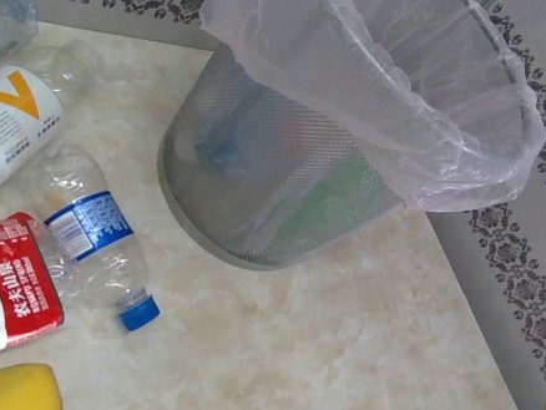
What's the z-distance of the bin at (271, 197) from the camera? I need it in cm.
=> 41.9
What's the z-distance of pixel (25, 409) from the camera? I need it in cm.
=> 8.6
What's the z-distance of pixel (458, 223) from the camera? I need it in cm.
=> 77.5
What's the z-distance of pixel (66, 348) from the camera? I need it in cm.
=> 38.8
